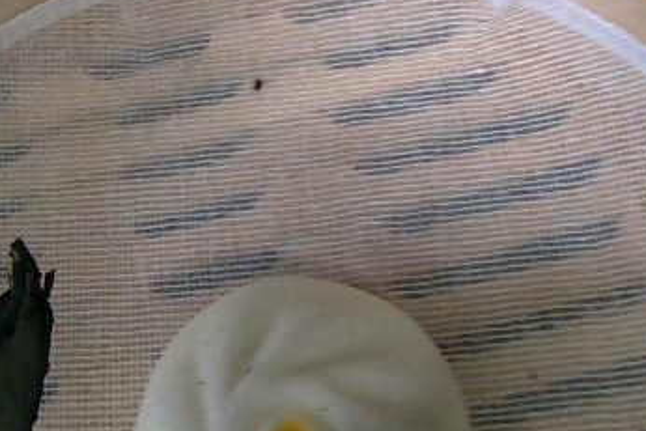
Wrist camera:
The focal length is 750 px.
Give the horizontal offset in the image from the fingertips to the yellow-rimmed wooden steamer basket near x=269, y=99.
left by 0.5 inches
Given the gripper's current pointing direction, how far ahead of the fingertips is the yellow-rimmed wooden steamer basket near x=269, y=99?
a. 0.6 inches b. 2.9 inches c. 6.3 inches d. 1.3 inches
b. 2.9 inches
